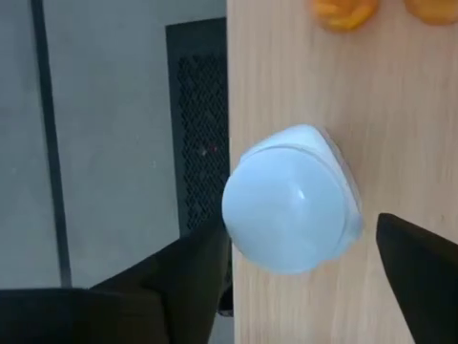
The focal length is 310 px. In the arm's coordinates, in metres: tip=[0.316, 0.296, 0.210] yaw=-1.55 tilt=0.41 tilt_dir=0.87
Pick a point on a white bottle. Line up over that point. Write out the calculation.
White bottle: at (290, 207)
Going straight down, the gripper lands at: (302, 228)
Gap right in the image ≈ 0.000 m
Gap up in the image ≈ 0.011 m
Image right, in the arm's axes = (cos(yaw), sin(yaw)) = (cos(-1.55), sin(-1.55)) = (0.021, -1.000)
Image up, in the arm's axes = (-sin(yaw), cos(yaw)) = (1.000, 0.021)
Move = gap right × image right + gap up × image up = 0.000 × (0.021, -1.000) + 0.011 × (1.000, 0.021) = (0.011, 0.000) m
Goal = tip + move = (0.316, 0.296) + (0.011, 0.000) = (0.327, 0.296) m
Distance to move = √(0.011² + 0.000²) = 0.011 m
Already lined up (within 0.02 m)? 0.011 < 0.02, so yes
